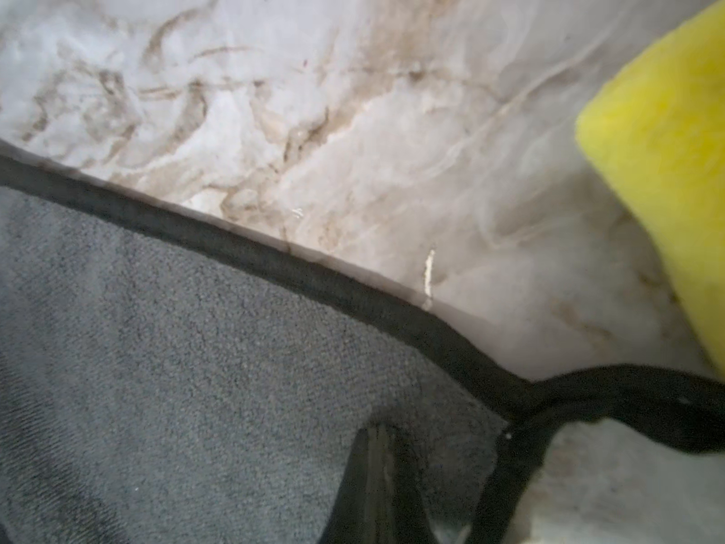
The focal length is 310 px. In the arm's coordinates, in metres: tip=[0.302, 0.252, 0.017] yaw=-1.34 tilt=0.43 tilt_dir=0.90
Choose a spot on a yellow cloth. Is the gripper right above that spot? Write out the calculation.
Yellow cloth: at (698, 131)
Where the gripper would land: (381, 440)
Offset right in the picture ~ 0.055 m
Offset up in the picture ~ 0.075 m
Picture right, in the arm's axes = (cos(yaw), sin(yaw)) = (cos(-1.34), sin(-1.34)) = (0.229, -0.973)
Picture up, in the arm's axes = (-sin(yaw), cos(yaw)) = (0.973, 0.229)
Move = offset right * picture right + offset up * picture up = 0.055 * (0.229, -0.973) + 0.075 * (0.973, 0.229) = (0.086, -0.036) m
New position = tip + move = (0.302, 0.252) + (0.086, -0.036) = (0.388, 0.216) m
Length of the move = sqrt(0.086**2 + (-0.036)**2) = 0.093 m
Lined up (within 0.02 m)? 0.093 >= 0.02, so no
